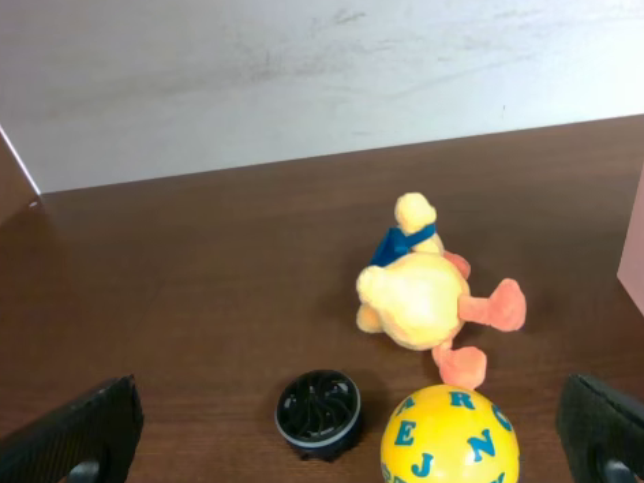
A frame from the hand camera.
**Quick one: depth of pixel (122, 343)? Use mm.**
About 385 millimetres from the camera.

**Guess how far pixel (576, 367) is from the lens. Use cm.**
The camera is 27.2 centimetres from pixel (576, 367).

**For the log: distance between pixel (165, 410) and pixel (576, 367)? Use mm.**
Roughly 278 millimetres in a straight line.

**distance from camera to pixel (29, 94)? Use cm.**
Somewhere near 63.5 centimetres.

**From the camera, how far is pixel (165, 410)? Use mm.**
Approximately 315 millimetres.

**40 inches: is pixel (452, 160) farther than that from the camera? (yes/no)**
No.

